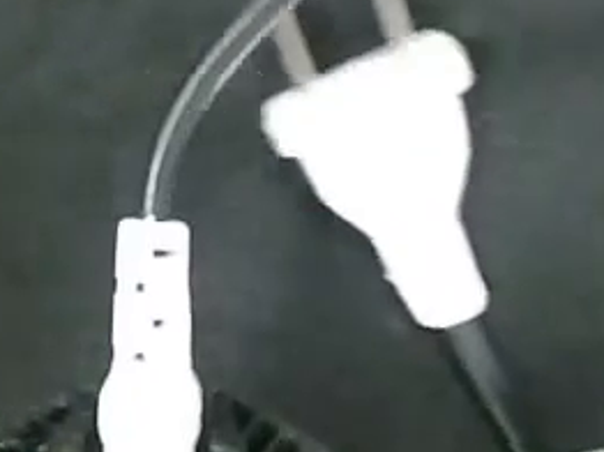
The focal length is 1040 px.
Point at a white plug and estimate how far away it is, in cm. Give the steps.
Location: (374, 132)
Endpoints: (330, 206), (465, 94)
Span in the image = √((465 - 330)² + (206 - 94)²) = 175 px
Actual span ≈ 2.2 cm
Distance from the camera = focal length × actual span / span in the image = 1040 × 2.2 / 175 = 13.1 cm
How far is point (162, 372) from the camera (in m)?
0.124
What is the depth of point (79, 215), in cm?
14.9
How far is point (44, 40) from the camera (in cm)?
14.0
